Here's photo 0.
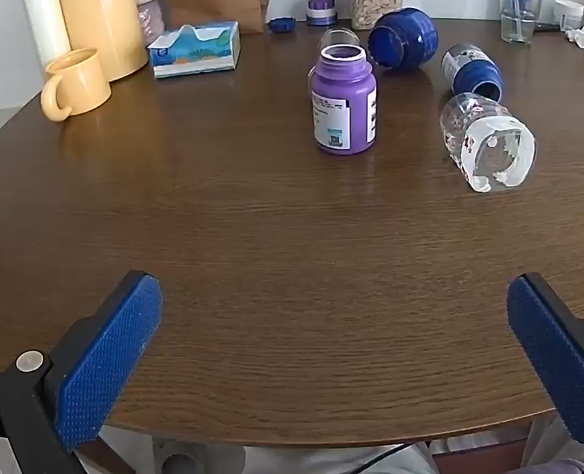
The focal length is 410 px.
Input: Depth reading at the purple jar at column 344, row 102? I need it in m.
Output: 0.356 metres
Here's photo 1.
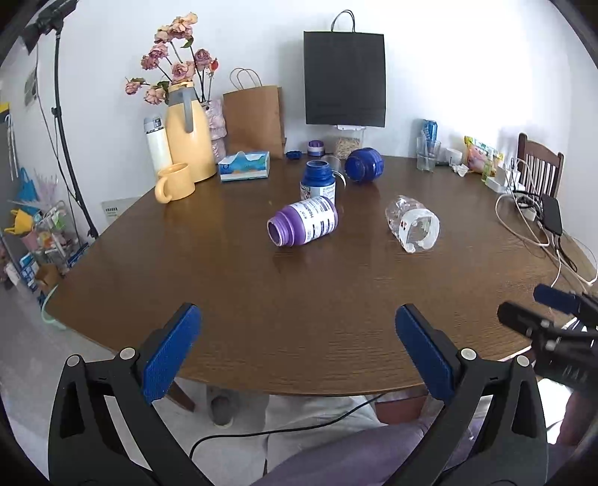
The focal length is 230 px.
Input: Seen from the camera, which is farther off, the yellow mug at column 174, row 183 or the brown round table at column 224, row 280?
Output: the yellow mug
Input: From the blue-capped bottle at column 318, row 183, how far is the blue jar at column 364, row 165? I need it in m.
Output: 0.192 metres
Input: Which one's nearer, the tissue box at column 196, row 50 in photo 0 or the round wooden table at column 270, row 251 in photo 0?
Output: the round wooden table
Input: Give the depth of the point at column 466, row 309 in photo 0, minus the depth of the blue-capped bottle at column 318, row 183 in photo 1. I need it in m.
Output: -0.122 metres
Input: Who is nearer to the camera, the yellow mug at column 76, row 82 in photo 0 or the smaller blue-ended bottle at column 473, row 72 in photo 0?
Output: the smaller blue-ended bottle
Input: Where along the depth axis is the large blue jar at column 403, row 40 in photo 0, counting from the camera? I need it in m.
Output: 0.478 metres
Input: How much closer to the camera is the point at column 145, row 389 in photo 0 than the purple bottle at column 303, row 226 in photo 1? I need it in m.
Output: 0.081 metres
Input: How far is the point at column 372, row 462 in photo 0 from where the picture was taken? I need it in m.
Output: 0.327 metres
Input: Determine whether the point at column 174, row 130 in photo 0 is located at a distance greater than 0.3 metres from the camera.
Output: yes
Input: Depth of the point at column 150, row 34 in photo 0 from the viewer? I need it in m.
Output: 0.732 metres
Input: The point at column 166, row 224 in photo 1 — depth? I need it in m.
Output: 0.437 metres
